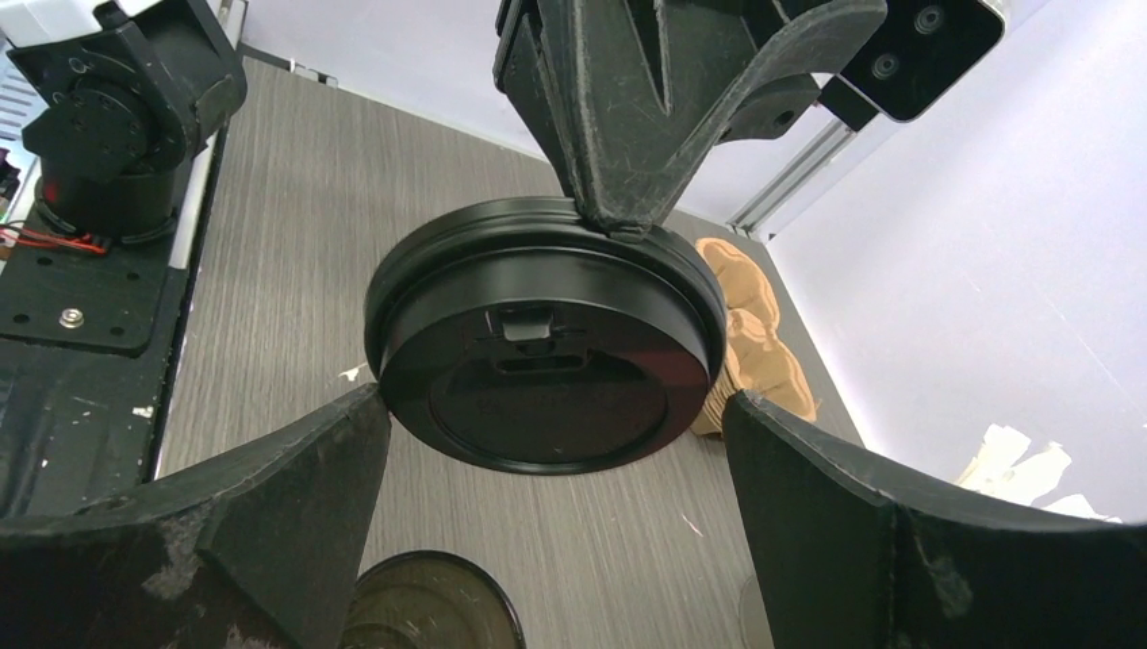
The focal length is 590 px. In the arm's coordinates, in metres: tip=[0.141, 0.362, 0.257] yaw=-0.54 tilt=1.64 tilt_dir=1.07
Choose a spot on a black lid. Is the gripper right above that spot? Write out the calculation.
Black lid: pixel (547, 325)
Going straight down, the gripper lands at: (554, 402)
Gap right in the image ≈ -0.020 m
Gap up in the image ≈ -0.009 m, ignoring height (the point only appears above the landing spot because of the viewpoint)
Image right, in the arm's axes = (cos(yaw), sin(yaw)) = (cos(-0.54), sin(-0.54)) = (0.858, -0.514)
Image up, in the arm's axes = (-sin(yaw), cos(yaw)) = (0.514, 0.858)
Move = gap right × image right + gap up × image up = -0.020 × (0.858, -0.514) + (-0.009) × (0.514, 0.858) = (-0.022, 0.003) m
New position = tip + move = (0.141, 0.362) + (-0.022, 0.003) = (0.119, 0.365) m
Length of the move = √((-0.022)² + 0.003²) = 0.022 m
Lined up (within 0.02 m)? 0.022 ≥ 0.02, so no
